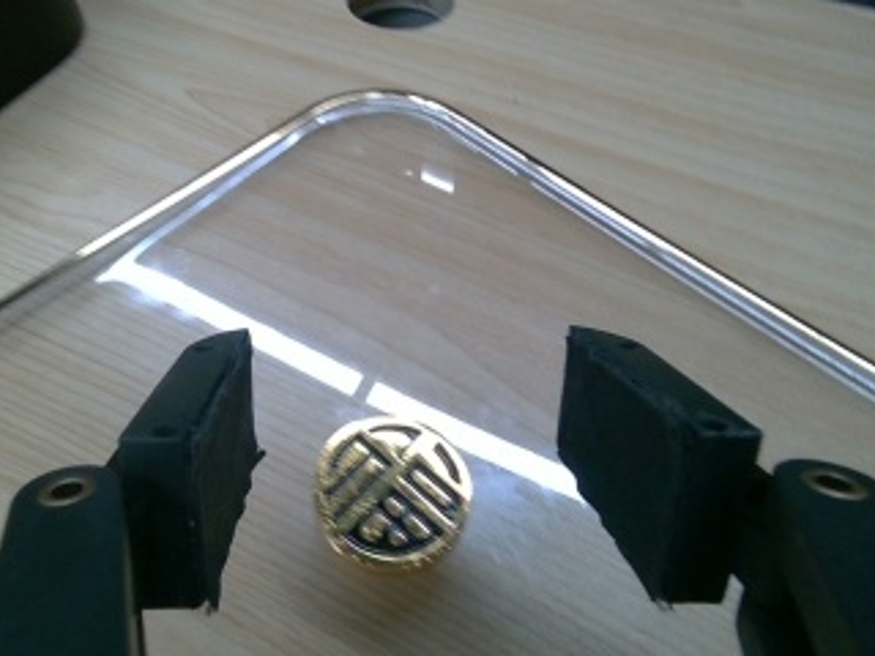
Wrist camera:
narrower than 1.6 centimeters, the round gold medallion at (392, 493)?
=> nope
